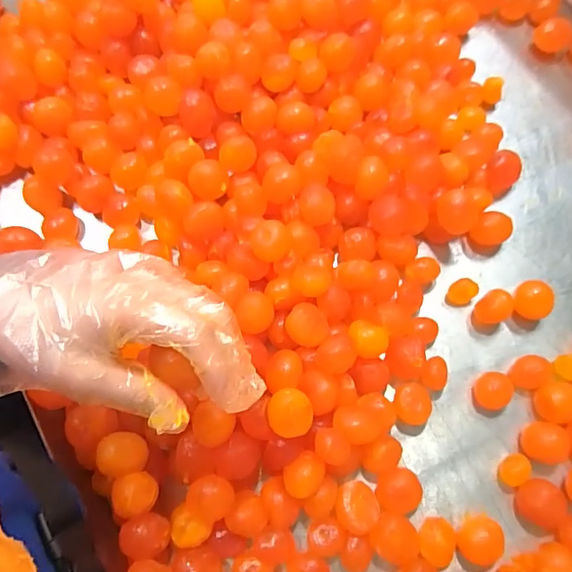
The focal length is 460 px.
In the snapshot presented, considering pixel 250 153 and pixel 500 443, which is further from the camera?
pixel 250 153

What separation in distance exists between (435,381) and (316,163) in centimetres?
19.7

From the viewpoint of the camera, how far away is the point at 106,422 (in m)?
0.317

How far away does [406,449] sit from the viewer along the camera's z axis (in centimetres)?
34.7

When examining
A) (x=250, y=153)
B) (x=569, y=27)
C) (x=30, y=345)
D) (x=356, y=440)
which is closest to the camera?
(x=30, y=345)

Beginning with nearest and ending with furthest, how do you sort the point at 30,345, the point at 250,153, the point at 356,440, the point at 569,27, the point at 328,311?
the point at 30,345, the point at 356,440, the point at 328,311, the point at 250,153, the point at 569,27

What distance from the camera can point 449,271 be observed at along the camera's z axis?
38.5 cm

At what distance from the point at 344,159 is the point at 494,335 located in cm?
18.8

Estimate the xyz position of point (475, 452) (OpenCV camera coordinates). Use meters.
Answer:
(0.145, 0.128, 0.344)

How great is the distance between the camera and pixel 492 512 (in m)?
0.330

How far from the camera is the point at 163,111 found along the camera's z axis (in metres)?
0.407

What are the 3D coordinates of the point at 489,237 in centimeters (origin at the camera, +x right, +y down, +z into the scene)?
(17.2, -4.1, 38.6)

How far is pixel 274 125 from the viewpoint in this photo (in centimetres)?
40.0

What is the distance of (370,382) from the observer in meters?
0.343

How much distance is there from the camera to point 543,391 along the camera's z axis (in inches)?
13.55

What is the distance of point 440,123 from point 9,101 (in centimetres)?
37.8

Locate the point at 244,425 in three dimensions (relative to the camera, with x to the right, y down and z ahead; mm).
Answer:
(-29, 98, 314)

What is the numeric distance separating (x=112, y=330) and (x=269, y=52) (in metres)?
0.306

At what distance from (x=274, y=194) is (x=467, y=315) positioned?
0.187 metres

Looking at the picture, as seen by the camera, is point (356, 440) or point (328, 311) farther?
point (328, 311)

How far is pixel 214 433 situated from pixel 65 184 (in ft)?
0.827

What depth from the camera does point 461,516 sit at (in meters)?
0.329

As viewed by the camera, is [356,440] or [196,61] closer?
[356,440]
